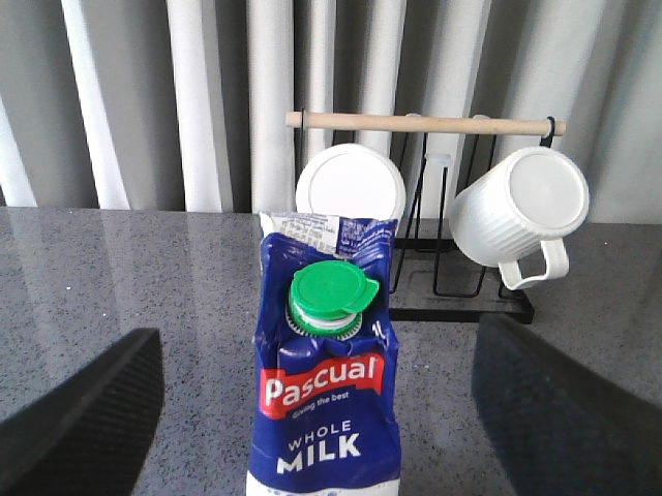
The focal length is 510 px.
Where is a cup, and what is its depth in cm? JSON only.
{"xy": [530, 202], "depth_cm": 39.0}
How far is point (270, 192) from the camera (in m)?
0.620
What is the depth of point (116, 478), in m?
0.082
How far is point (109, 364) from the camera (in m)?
0.085
